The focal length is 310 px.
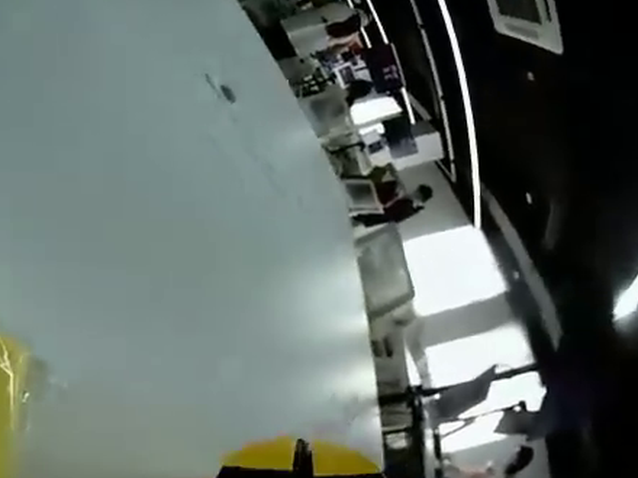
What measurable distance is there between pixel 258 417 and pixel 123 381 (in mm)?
140

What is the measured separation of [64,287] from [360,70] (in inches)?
134.54

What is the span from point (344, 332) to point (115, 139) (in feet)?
1.694

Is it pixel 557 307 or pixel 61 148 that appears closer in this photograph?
pixel 61 148

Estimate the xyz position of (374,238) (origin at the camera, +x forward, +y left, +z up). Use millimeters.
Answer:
(1396, -255, 6)

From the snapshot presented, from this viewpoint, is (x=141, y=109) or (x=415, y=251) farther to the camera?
(x=415, y=251)

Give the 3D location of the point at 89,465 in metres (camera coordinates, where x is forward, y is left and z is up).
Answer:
(0.081, 0.107, -0.098)

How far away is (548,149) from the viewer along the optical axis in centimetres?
263.3

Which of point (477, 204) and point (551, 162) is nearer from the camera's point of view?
point (551, 162)

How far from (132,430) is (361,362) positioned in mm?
589

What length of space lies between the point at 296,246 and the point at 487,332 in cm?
470.4

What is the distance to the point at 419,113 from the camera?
682.9 cm

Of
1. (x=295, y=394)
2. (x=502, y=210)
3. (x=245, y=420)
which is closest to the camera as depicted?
(x=245, y=420)

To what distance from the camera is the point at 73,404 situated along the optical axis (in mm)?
91

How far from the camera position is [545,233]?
10.428 ft

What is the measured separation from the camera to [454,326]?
171.77 inches

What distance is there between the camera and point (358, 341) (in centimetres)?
67.2

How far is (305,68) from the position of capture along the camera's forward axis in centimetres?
257.5

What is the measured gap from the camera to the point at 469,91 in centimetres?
346.0

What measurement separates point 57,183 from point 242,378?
0.667 ft

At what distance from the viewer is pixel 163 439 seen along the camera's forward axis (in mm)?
131

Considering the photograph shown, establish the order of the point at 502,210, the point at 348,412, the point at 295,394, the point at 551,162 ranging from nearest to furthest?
the point at 295,394 < the point at 348,412 < the point at 551,162 < the point at 502,210

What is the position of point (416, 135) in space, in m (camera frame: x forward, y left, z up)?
(5.908, -2.005, 2.204)
